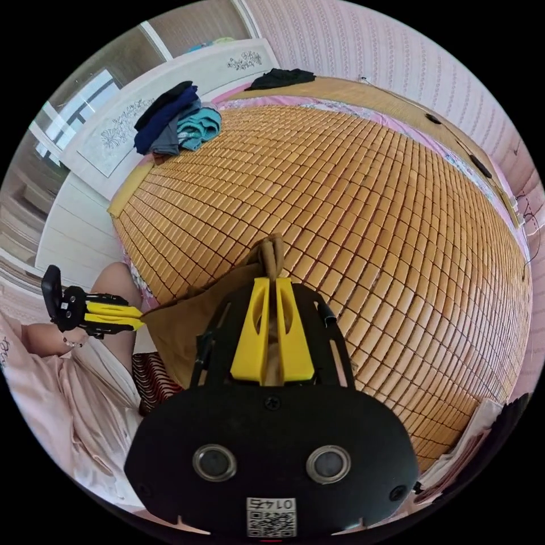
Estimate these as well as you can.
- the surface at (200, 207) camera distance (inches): 12.9
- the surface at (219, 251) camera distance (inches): 11.0
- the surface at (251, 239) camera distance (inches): 10.7
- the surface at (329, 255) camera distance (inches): 9.2
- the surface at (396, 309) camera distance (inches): 7.4
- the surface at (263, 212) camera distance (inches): 11.1
